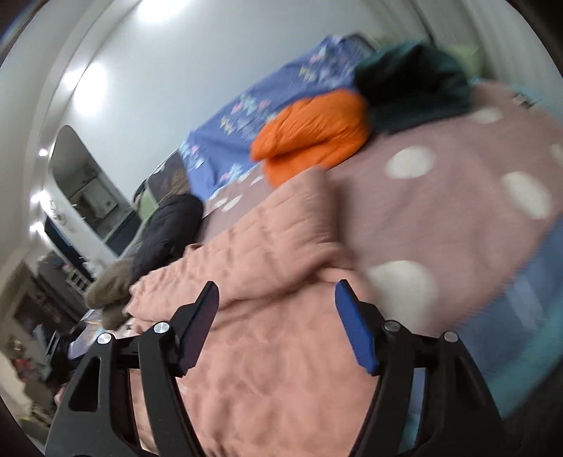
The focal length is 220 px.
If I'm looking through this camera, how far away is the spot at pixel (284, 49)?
roughly 100.3 cm

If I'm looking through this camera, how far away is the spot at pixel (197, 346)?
roughly 7.6 cm

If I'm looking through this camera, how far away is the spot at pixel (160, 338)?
roughly 6.4 cm

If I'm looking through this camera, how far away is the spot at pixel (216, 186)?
roughly 119.7 cm

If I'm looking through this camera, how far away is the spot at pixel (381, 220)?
roughly 21.2 cm

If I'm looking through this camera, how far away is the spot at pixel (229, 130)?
roughly 117.3 cm

